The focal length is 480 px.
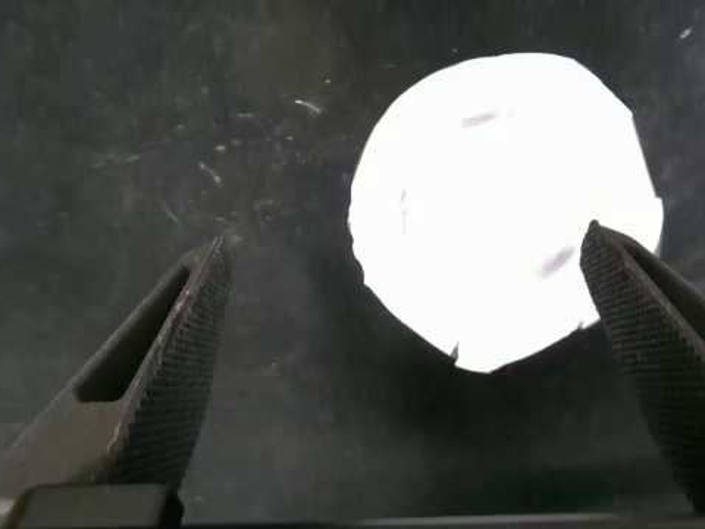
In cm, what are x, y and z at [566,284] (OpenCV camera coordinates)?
(7.3, 0.7, 15.8)

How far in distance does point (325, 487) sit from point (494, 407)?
8.8cm

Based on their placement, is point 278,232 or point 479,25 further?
point 278,232

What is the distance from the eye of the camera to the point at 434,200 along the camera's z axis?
153mm

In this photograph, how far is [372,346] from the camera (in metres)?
0.20

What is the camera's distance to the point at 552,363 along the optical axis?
0.20 m

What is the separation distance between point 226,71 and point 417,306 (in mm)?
107

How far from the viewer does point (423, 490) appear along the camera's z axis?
0.738ft

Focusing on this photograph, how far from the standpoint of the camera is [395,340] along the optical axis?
0.20 metres

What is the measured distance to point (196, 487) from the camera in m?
0.23

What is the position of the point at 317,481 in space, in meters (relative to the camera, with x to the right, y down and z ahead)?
(-0.016, 0.102, 0.224)

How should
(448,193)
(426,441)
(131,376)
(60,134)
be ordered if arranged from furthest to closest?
1. (426,441)
2. (60,134)
3. (448,193)
4. (131,376)

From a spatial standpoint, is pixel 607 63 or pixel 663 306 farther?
pixel 607 63

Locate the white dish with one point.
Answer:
(504, 206)

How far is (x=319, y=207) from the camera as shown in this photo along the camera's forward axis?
18.4 cm

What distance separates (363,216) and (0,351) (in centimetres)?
16.7

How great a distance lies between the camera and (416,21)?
0.16 m

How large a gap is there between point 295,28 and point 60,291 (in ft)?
0.45
